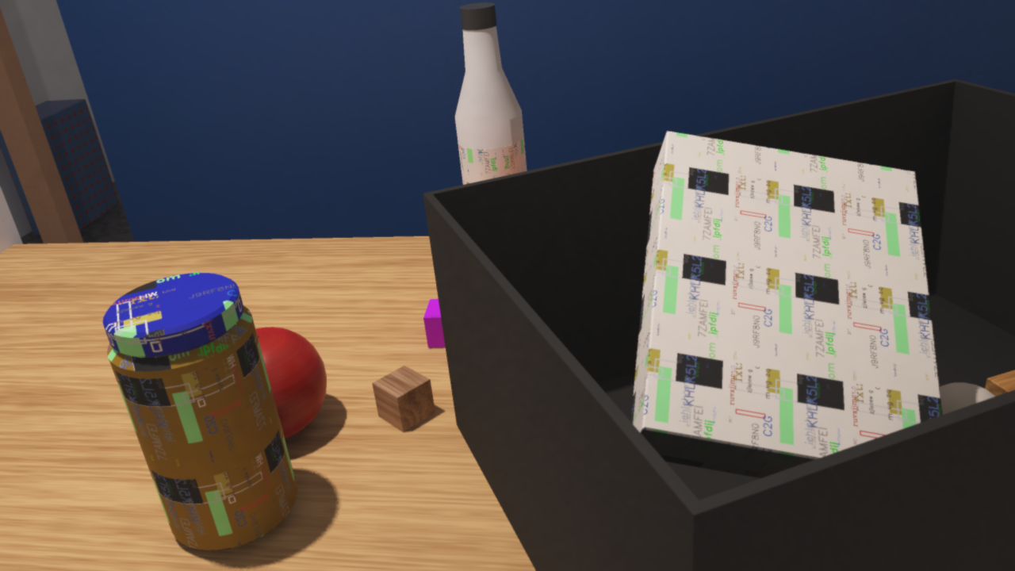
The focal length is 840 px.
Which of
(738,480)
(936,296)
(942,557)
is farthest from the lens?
(936,296)

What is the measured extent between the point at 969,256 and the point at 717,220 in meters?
0.330

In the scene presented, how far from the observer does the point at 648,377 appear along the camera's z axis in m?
0.359

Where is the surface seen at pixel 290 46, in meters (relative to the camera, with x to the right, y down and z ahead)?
(-0.266, -0.294, 1.032)

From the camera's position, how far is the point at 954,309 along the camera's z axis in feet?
2.112

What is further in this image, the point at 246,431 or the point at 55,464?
the point at 55,464

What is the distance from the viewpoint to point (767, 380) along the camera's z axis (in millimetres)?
362

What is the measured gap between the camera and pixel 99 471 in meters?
0.566

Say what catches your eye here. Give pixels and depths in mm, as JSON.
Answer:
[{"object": "block", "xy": [404, 398], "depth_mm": 565}]

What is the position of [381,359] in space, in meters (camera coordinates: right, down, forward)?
(-0.099, 0.058, 0.660)

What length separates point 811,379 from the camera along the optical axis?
363 millimetres

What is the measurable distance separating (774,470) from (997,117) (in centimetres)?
36.2

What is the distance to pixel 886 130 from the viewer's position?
0.597 metres

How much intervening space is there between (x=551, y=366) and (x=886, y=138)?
0.388m

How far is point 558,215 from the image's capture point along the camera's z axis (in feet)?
1.742

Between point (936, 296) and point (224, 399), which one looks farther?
point (936, 296)

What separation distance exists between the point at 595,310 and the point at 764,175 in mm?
182

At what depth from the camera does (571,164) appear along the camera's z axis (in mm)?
519
